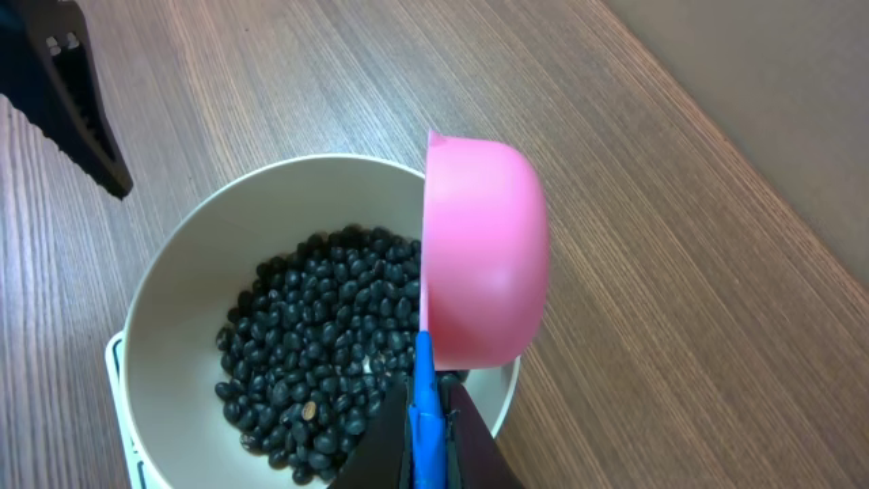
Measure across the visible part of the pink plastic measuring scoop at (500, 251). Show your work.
Real size ≈ 3.6 cm
Edges: (422, 250), (547, 252)
Apparent size = √((547 - 422)² + (252 - 250)²) = 125 px
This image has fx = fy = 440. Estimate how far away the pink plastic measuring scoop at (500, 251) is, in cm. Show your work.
Depth = focal length · real size / apparent size = 440 · 3.6 / 125 = 12.7 cm
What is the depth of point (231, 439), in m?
0.208
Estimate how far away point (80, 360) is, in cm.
27.8
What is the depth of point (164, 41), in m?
0.387
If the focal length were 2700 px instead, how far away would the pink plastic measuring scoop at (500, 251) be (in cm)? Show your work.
Depth = focal length · real size / apparent size = 2700 · 3.6 / 125 = 77.8 cm
